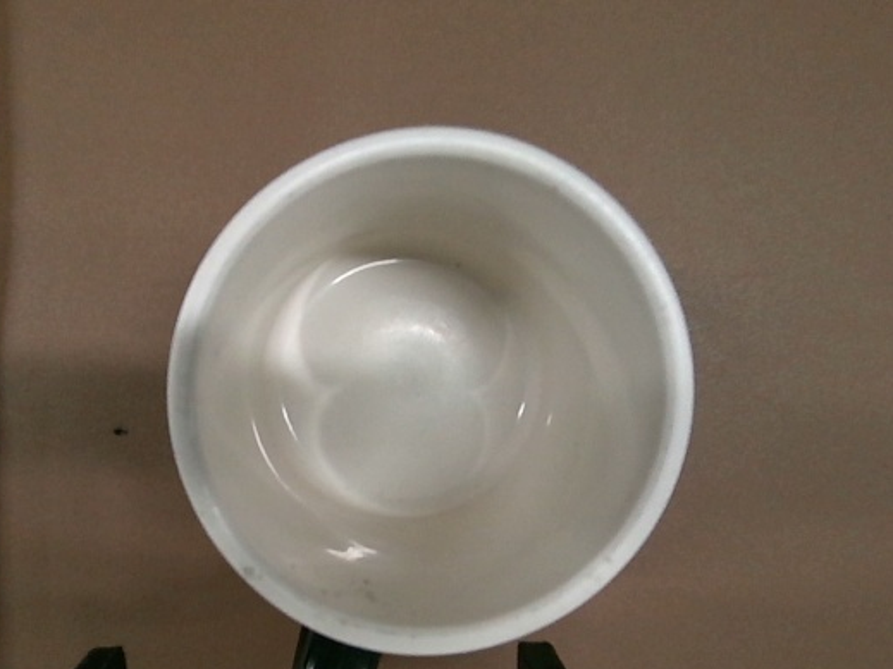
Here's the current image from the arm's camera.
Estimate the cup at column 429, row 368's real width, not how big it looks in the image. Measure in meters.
0.093 metres.
